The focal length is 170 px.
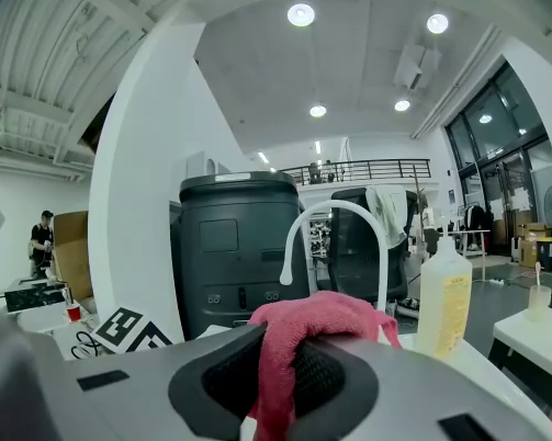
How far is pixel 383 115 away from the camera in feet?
16.380

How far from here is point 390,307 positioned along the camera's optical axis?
3.921 feet

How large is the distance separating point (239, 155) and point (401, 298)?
3678mm

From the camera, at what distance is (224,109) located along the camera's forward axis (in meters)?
4.593

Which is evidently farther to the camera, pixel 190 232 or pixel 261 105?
pixel 261 105

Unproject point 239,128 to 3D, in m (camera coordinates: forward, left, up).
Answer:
(5.472, 1.249, 3.226)

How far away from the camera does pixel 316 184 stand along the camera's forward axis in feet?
18.499

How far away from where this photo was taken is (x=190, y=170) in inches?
74.62

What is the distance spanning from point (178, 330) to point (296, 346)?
2.379ft

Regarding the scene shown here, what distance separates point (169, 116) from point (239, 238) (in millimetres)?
636

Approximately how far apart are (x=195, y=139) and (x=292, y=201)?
2.058 metres

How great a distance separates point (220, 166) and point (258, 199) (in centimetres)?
187.8

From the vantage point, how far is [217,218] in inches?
25.40

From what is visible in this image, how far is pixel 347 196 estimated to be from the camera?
0.769 metres

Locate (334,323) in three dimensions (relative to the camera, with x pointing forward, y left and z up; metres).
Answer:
(0.076, -0.032, -0.054)

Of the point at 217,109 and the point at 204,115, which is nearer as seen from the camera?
the point at 204,115

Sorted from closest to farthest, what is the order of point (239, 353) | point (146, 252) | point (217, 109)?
point (239, 353) < point (146, 252) < point (217, 109)

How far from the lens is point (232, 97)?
4.257 metres

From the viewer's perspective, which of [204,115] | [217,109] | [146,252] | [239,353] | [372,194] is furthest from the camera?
[217,109]

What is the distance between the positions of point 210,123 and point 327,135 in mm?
4862

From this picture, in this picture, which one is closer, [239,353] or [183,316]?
[239,353]

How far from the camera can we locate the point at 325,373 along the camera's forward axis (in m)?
0.056

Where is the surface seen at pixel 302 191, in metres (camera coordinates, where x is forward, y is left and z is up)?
(5.633, -0.894, 0.998)
